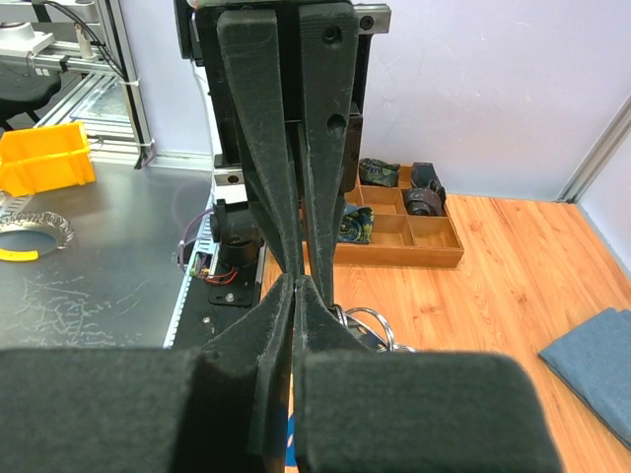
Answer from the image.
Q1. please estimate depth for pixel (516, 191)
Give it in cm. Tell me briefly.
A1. The picture puts pixel (516, 191) at a depth of 95 cm.

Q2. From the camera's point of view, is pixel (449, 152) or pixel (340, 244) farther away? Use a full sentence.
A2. Between pixel (340, 244) and pixel (449, 152), the one lying at greater depth is pixel (449, 152).

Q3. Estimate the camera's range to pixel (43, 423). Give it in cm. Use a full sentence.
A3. Seen from the camera, pixel (43, 423) lies at a depth of 3 cm.

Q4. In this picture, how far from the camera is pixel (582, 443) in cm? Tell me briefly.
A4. Pixel (582, 443) appears at a camera distance of 51 cm.

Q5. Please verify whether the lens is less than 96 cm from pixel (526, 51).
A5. Yes

